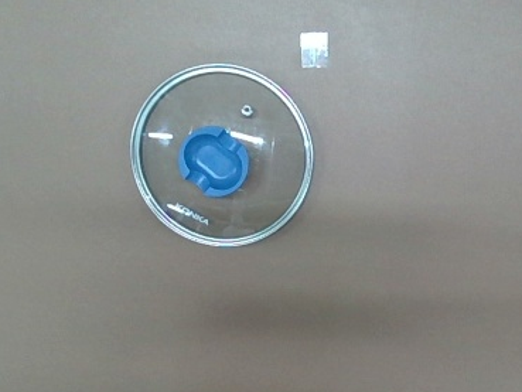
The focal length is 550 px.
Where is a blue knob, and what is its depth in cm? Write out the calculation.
Position in the image: (214, 163)
Edges: (186, 138), (242, 183)
Apparent size = sqrt((242 - 186)^2 + (183 - 138)^2) = 72 px
True size ≈ 6.2 cm
Depth = focal length * true size / apparent size = 550 * 6.2 / 72 = 47.4 cm
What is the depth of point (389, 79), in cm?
51.4
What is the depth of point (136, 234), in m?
0.545
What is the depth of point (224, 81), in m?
0.508
